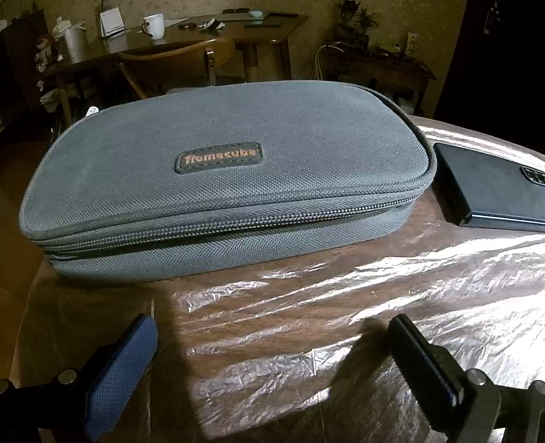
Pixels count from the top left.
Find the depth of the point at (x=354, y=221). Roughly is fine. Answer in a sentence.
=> From the viewpoint of this photo, the point at (x=354, y=221) is 12 cm away.
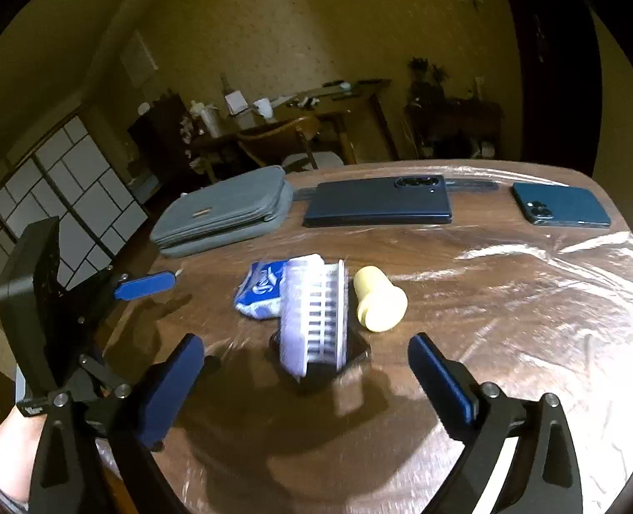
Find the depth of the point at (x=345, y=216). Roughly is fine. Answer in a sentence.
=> From the viewpoint of this photo, the point at (x=345, y=216) is 26 cm away.
